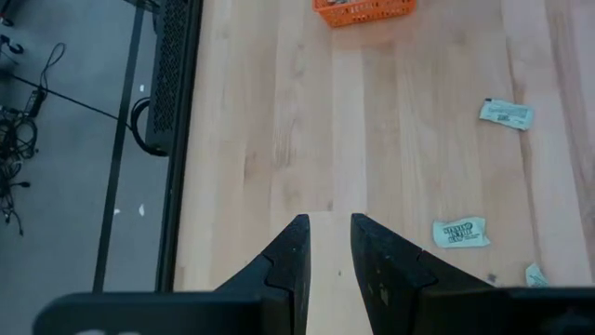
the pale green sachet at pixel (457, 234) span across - 0.032 metres.
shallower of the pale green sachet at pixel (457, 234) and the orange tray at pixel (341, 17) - The pale green sachet.
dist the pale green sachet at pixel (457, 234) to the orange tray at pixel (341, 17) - 0.341 metres.
